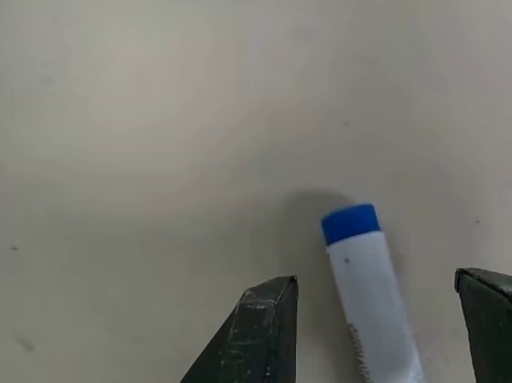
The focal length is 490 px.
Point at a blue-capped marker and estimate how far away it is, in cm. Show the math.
Pixel: (388, 359)
Opposite edges: (365, 378), (420, 362)
Size in pixels = sqrt((420 - 365)**2 + (378 - 362)**2) = 57 px
Physical size ~ 1.4 cm
Depth = focal length * physical size / size in pixels = 490 * 1.4 / 57 = 12.0 cm
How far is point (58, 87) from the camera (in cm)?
13.3
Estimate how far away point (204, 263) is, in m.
0.13
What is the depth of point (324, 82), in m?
0.14
